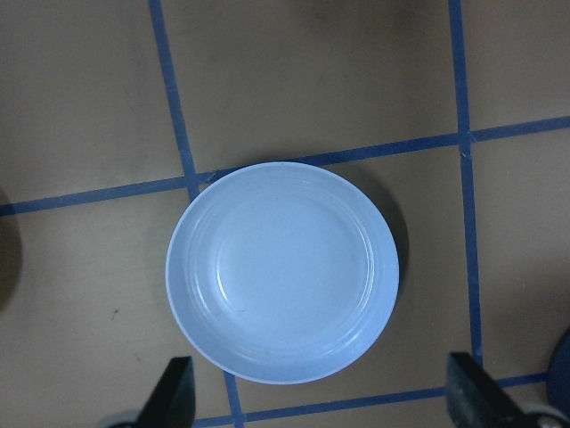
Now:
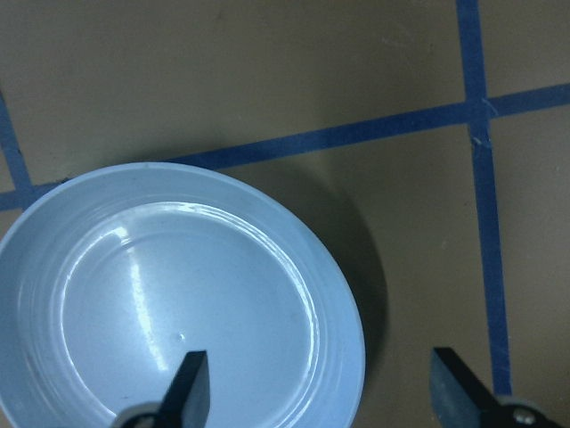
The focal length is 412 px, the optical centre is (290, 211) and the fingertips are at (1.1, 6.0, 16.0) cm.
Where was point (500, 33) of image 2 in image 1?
[479, 94]
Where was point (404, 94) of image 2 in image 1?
[423, 126]
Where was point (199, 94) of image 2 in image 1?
[305, 121]
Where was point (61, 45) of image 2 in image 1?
[222, 90]
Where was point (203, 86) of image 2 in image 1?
[308, 117]
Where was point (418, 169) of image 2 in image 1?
[429, 171]
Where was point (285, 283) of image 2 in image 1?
[349, 236]
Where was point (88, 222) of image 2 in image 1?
[232, 197]
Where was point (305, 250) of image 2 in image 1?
[367, 215]
